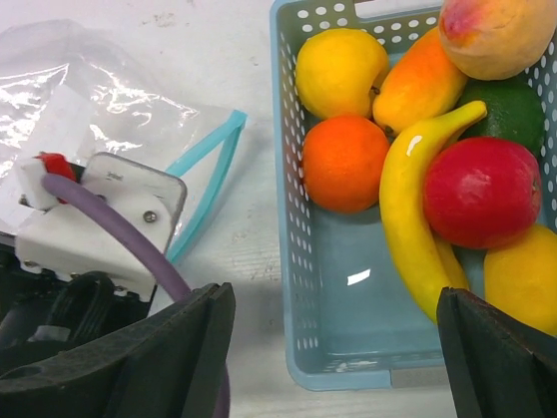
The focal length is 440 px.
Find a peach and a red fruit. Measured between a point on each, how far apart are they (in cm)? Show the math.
Peach: pixel (498, 34), depth ≈ 27.2 cm
Red fruit: pixel (479, 192), depth ≈ 26.5 cm
Difference in the image plane ≈ 10.2 cm
Depth difference = 27.2 - 26.5 = 0.7 cm
Straight-line distance = √(difference in the image plane² + depth difference²) = √(10.2² + 0.7²) = 10.2 cm
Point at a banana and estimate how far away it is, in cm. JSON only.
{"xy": [408, 201], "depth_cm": 29.9}
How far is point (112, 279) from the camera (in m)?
0.196
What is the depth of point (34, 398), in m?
0.054
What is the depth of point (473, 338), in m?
0.112
